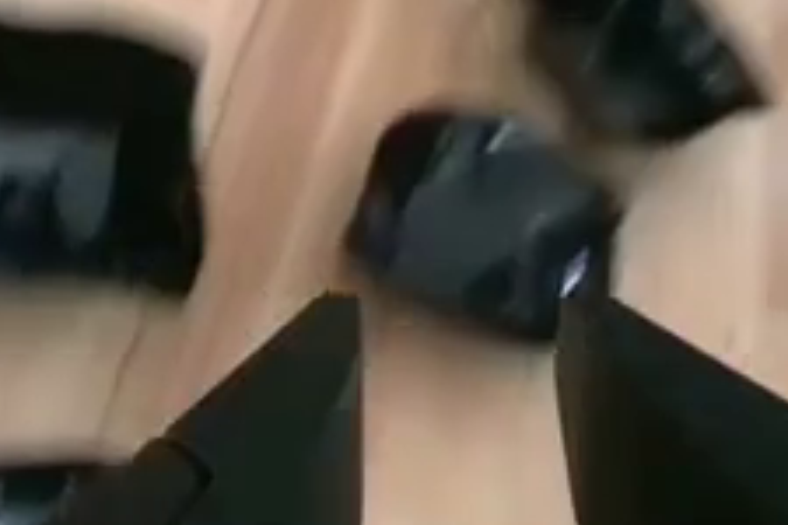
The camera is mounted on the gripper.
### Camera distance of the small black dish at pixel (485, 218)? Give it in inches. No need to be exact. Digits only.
14

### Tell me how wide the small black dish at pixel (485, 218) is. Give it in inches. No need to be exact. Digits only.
4

